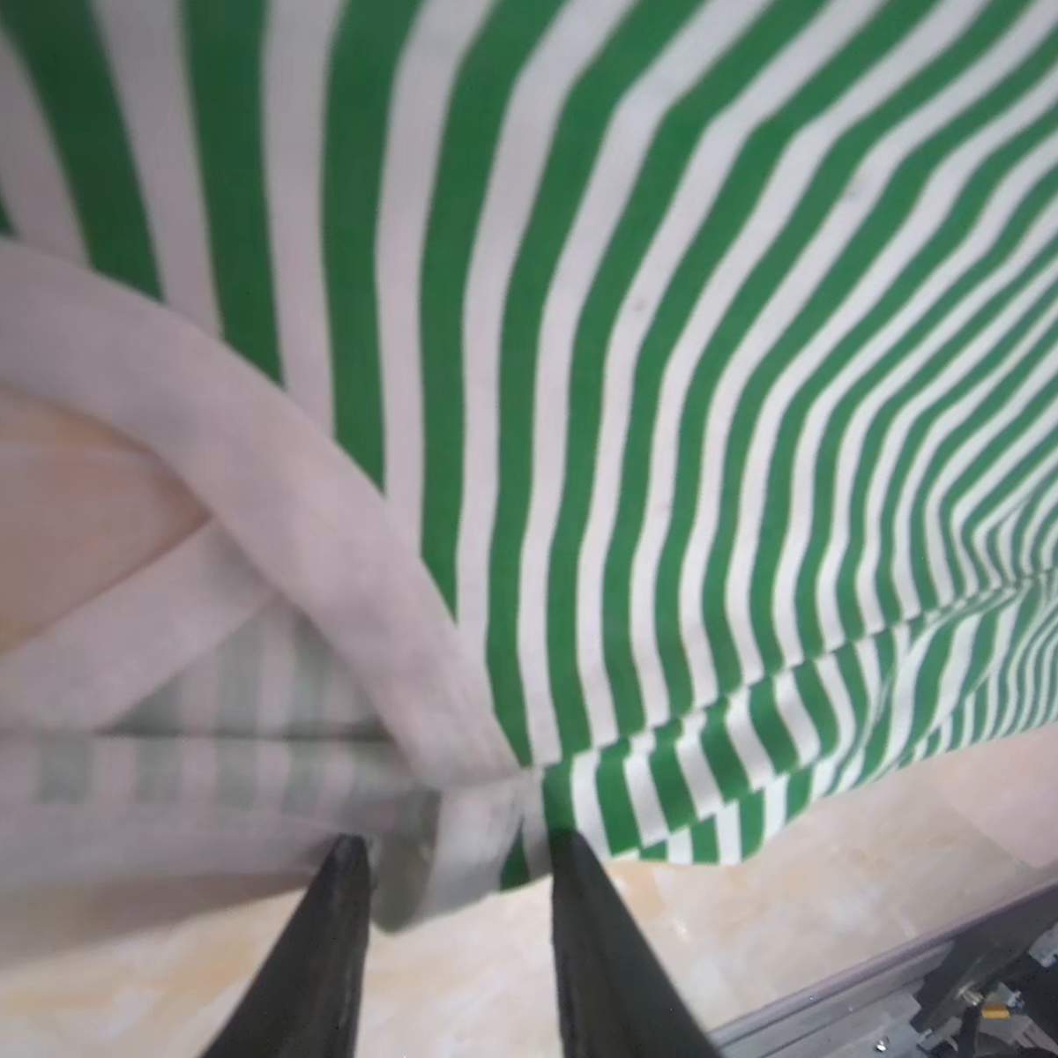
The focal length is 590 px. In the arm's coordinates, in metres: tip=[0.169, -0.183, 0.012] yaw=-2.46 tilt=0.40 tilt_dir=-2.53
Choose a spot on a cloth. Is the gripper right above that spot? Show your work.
Cloth: pixel (728, 368)
Spot straight below the gripper: (455, 869)
Offset right in the image ≈ 0.043 m
Offset up in the image ≈ 0.068 m
Image right, in the arm's axes = (cos(yaw), sin(yaw)) = (cos(-2.46), sin(-2.46)) = (-0.777, -0.630)
Image up, in the arm's axes = (-sin(yaw), cos(yaw)) = (0.630, -0.777)
Move = offset right · image right + offset up · image up = 0.043 · (-0.777, -0.630) + 0.068 · (0.630, -0.777) = (0.009, -0.080) m
Target = tip + move = (0.169, -0.183) + (0.009, -0.080) = (0.178, -0.263) m
Length of the move = √(0.009² + (-0.080)²) = 0.081 m
Lined up (within 0.02 m)? 0.081 ≥ 0.02, so no
